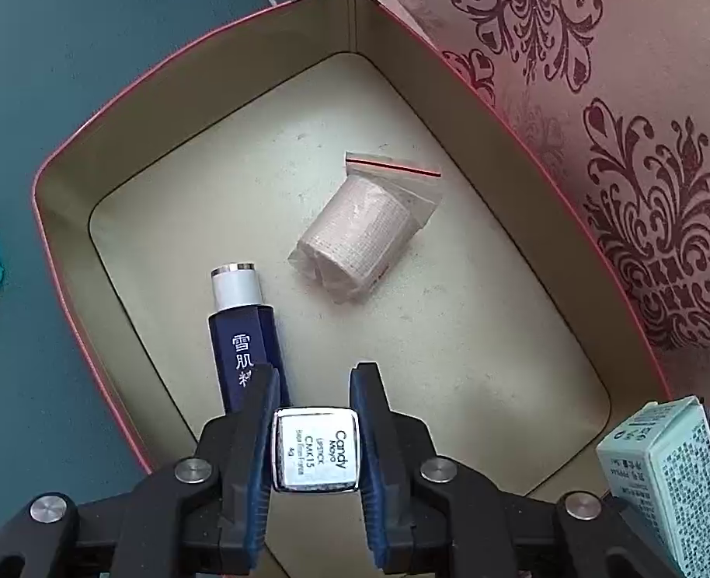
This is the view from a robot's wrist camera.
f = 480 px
<question>From the camera, how far is the bagged beige roll seen at (356, 239)?</question>
<answer>about 0.163 m</answer>
<question>So how far is the bagged beige roll seen at (356, 239) from the small silver lipstick case seen at (315, 451)?</question>
<answer>about 0.087 m</answer>
<question>The spot at pixel (572, 500) — depth?</question>
<answer>about 0.071 m</answer>
<question>whats closer to the camera the spot at pixel (322, 103) or the open cream-lined tin box seen at (193, 49)</question>
<answer>the open cream-lined tin box seen at (193, 49)</answer>
<question>What depth would a depth sensor at the camera report for the dark blue bottle seen at (244, 341)?</question>
<answer>about 0.168 m</answer>
<question>How far apart, point to point, are the open cream-lined tin box seen at (193, 49) and the dark blue bottle seen at (244, 341)?</question>
<answer>about 0.114 m</answer>
<question>camera to the small silver lipstick case seen at (315, 451) distance pls</question>
<answer>about 0.093 m</answer>
<question>I need to know: is the spot at pixel (352, 191) nearer the camera than the spot at pixel (26, 11) is? Answer yes or no.</question>
<answer>yes</answer>
